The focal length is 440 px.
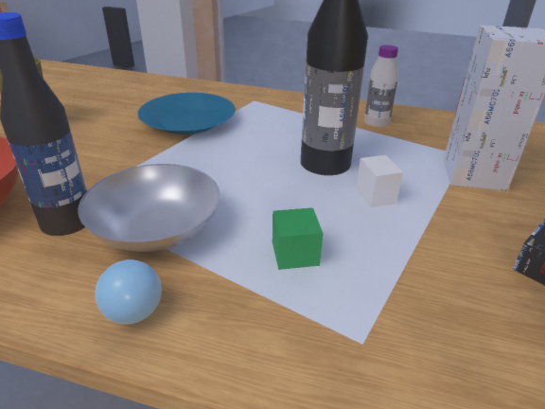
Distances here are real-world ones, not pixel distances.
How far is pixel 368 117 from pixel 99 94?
522 mm

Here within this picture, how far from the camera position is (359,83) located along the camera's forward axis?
0.559 m

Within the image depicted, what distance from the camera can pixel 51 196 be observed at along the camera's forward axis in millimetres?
473

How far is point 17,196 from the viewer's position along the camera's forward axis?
0.567 metres

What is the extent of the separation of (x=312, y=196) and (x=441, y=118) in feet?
1.196

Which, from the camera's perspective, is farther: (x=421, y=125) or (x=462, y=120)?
(x=421, y=125)

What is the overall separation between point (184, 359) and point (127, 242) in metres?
0.130

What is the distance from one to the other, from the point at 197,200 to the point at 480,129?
14.58 inches

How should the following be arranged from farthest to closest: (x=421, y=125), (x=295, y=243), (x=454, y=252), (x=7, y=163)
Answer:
(x=421, y=125) > (x=7, y=163) > (x=454, y=252) > (x=295, y=243)

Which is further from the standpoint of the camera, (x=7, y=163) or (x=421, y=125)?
(x=421, y=125)

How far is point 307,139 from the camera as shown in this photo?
1.987ft

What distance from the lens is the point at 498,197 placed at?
22.93 inches

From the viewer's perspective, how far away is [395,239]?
507 millimetres

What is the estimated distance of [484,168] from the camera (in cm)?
58.1

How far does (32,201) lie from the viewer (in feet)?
1.577

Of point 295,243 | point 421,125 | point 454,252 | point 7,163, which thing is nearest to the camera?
point 295,243

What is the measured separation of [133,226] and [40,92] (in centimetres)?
17.3

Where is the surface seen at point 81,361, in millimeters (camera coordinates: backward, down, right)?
(-370, 132, -160)

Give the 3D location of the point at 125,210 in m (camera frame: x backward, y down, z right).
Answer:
(-0.531, 0.007, -0.178)

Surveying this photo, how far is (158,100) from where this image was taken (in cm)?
78.6

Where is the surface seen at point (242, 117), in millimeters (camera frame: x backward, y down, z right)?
(-779, -155, -53)

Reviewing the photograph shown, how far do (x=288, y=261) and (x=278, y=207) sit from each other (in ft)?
0.368
